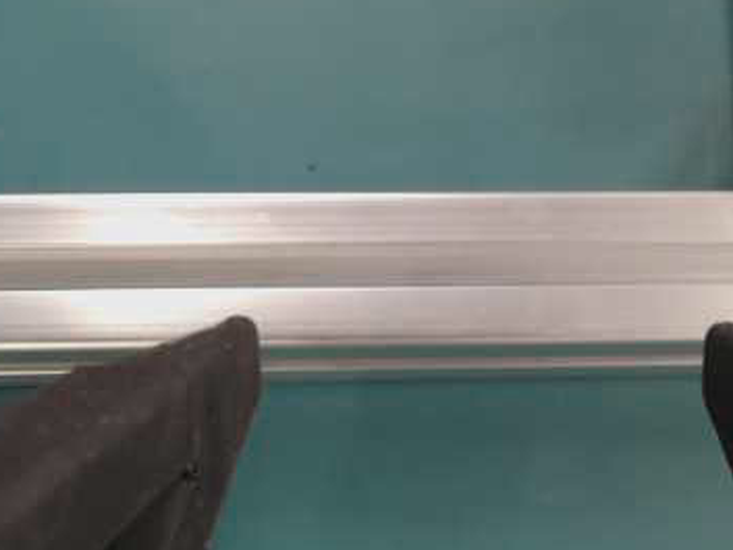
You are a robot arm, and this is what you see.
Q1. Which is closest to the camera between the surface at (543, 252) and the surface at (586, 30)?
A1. the surface at (543, 252)

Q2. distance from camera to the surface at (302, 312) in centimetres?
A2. about 23.9 cm

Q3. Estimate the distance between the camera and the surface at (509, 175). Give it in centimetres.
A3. about 27.9 cm

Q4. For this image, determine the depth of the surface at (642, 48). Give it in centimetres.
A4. about 28.8 cm

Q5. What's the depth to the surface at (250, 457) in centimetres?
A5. about 26.1 cm

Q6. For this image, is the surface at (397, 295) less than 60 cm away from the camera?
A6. yes

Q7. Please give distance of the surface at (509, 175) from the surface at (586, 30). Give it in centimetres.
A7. about 3.9 cm

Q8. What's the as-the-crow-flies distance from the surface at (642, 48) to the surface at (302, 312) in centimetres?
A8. about 10.4 cm

